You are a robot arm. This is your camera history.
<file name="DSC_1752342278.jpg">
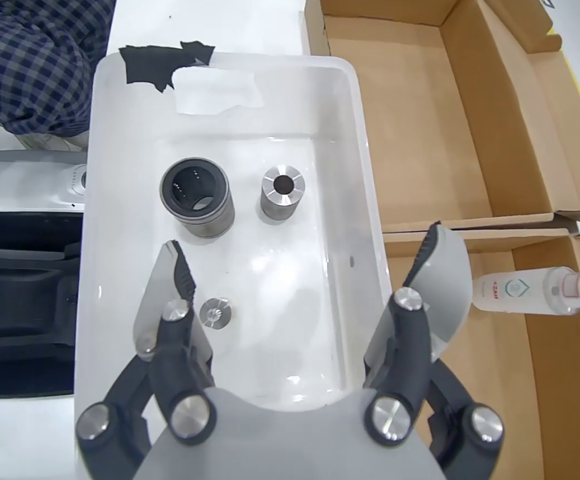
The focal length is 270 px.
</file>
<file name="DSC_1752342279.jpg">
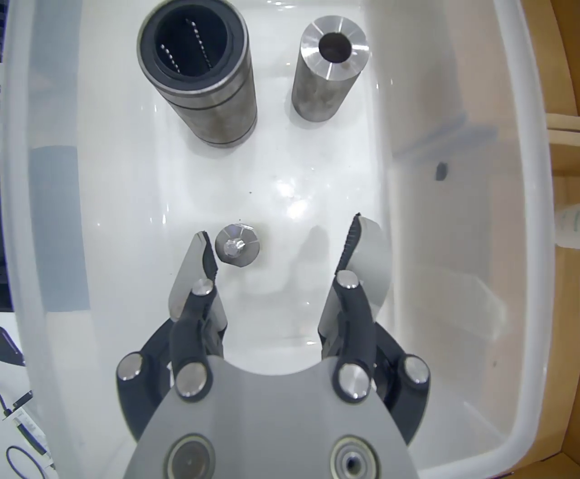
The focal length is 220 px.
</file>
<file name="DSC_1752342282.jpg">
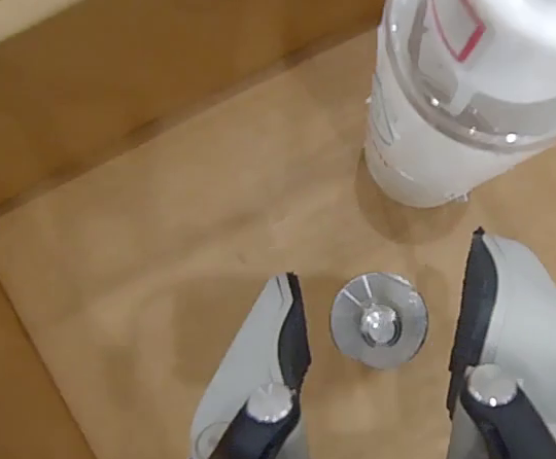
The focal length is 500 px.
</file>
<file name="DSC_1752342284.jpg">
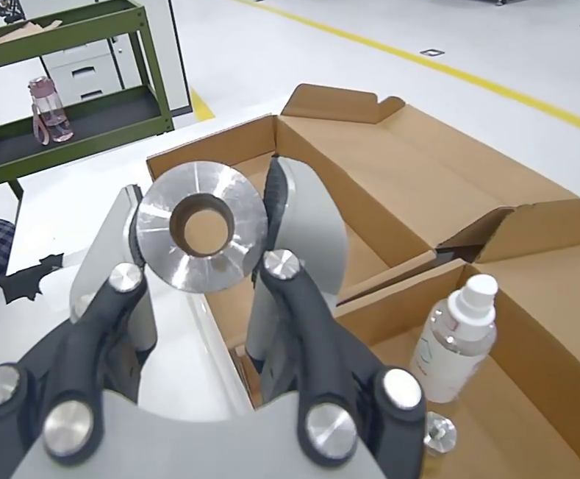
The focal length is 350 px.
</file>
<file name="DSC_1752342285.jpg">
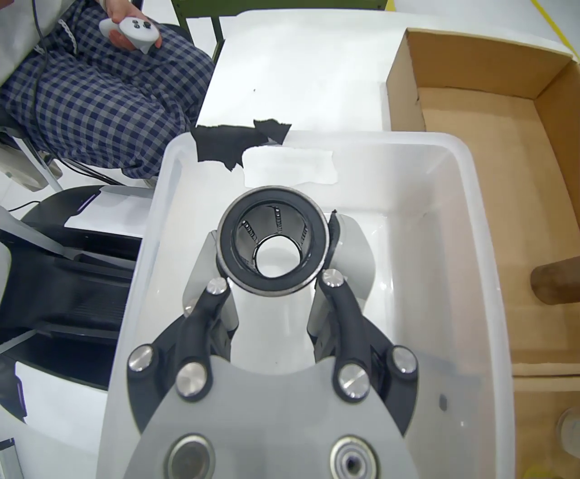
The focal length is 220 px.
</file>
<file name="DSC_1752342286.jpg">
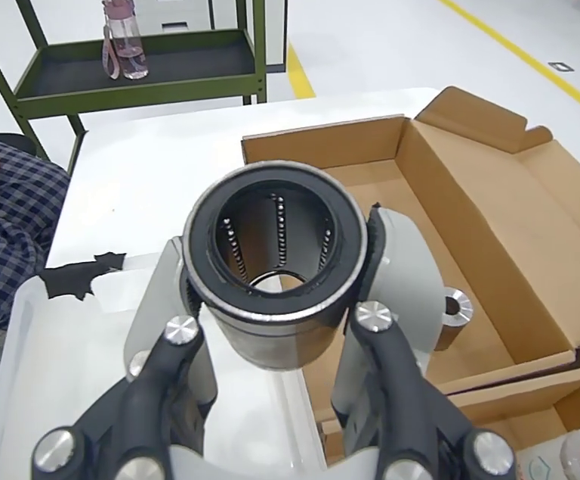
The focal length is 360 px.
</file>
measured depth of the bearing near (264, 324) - 0.10 m
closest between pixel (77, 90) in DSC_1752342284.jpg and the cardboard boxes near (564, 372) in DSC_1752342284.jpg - The cardboard boxes near (564, 372) in DSC_1752342284.jpg
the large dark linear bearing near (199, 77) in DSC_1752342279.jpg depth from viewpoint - 0.09 m
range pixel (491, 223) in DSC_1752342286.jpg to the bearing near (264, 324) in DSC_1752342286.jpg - 0.31 m
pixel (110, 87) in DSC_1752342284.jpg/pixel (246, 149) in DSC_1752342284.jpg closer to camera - Pixel (246, 149) in DSC_1752342284.jpg
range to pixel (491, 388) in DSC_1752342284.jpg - 0.33 m
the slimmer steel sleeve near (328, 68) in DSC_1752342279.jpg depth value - 0.11 m
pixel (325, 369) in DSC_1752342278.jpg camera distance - 0.26 m
